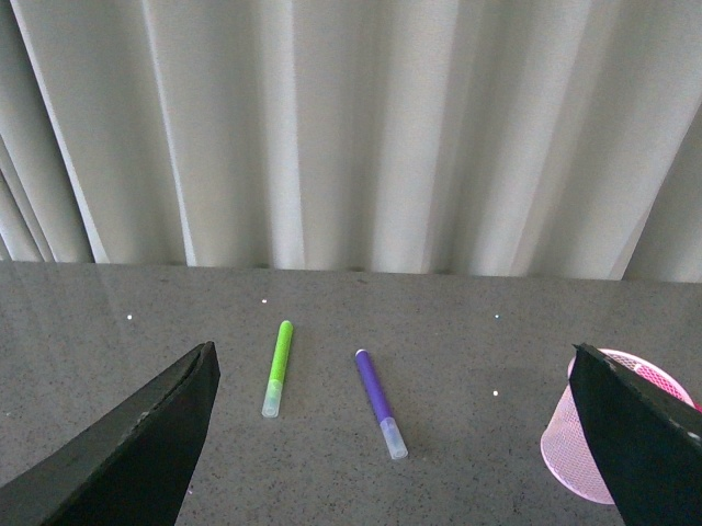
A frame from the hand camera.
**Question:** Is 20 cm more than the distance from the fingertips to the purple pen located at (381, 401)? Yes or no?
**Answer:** No

